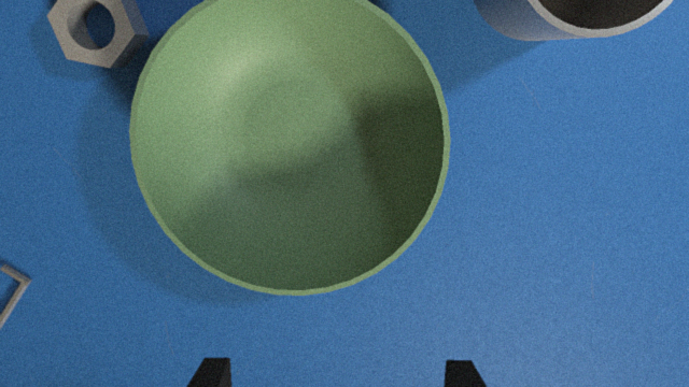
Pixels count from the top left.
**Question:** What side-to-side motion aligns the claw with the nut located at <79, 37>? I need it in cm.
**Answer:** Something like 13.6 centimeters left.

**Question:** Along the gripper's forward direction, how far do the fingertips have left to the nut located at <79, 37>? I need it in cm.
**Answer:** 16.9 centimeters along the approach axis.

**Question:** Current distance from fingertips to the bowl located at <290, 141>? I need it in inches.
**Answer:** That's about 7.1 inches.

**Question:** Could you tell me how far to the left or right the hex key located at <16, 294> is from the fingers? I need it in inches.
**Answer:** Estimate: 7.8 inches left.

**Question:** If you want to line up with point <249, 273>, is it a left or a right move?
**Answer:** Easy: left.

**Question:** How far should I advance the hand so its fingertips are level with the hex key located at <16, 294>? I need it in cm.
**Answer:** 17.5 centimeters.

